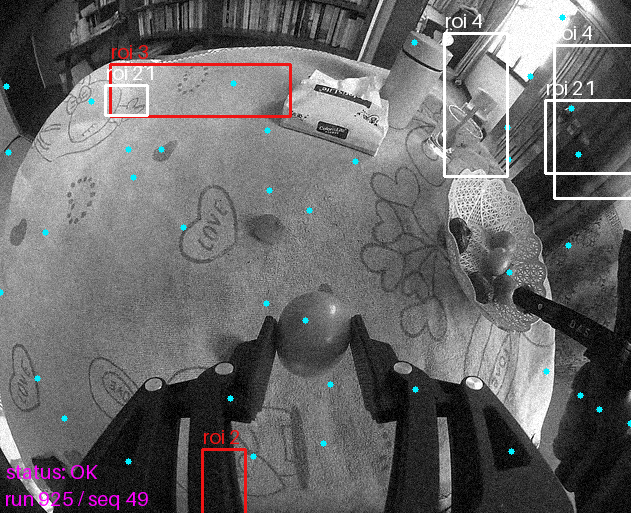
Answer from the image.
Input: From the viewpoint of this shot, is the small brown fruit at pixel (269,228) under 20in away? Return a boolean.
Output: True
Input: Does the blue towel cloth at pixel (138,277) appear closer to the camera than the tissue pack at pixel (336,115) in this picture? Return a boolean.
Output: True
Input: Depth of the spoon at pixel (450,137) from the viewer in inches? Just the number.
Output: 11.3
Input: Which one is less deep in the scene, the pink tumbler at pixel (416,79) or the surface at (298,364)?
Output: surface at (298,364)
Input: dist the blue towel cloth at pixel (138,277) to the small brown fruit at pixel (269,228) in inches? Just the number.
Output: 5.3
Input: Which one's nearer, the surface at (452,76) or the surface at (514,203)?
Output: surface at (514,203)
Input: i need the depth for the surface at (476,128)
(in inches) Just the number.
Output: 11.4
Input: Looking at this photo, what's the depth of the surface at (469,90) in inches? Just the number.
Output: 99.4
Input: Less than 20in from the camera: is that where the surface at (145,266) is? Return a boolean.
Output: True
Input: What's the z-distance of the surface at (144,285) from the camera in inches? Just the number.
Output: 7.2
